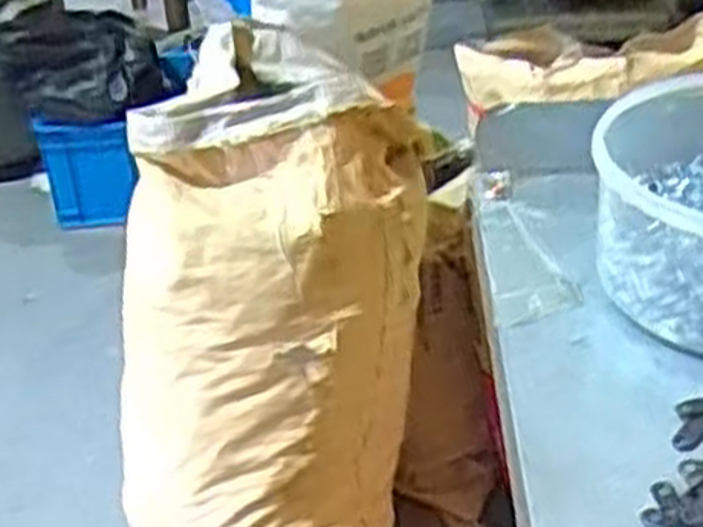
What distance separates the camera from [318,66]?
4.695 ft

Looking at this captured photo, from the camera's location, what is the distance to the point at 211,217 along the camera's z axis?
1.191m

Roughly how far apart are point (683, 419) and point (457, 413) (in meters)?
1.088

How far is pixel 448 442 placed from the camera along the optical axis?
153.3cm

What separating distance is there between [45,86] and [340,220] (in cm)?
114.2

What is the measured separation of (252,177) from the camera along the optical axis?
4.075ft

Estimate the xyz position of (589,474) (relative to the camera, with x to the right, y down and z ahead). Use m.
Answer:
(0.087, 0.077, 0.433)

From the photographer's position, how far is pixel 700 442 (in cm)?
43.9

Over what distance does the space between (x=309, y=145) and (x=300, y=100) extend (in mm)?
64

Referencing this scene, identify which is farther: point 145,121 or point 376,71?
point 376,71

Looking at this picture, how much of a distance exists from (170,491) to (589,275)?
85.8cm

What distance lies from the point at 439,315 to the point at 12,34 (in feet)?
3.629

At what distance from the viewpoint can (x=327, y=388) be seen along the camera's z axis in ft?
4.180

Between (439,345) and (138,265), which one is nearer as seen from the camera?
(138,265)

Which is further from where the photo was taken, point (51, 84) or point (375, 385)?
point (51, 84)

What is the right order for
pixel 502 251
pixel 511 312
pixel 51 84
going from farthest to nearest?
pixel 51 84
pixel 502 251
pixel 511 312

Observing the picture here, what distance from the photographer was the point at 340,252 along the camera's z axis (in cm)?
122.0

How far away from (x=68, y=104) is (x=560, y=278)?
1.823 m

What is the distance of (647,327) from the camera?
498 mm

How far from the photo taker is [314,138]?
1.219 m

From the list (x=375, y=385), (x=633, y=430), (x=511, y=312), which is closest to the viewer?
(x=633, y=430)

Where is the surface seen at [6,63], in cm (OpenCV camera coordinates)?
(-63.2, -36.8, 225.3)

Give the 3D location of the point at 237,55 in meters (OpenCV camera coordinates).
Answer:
(-0.134, -0.246, 1.427)
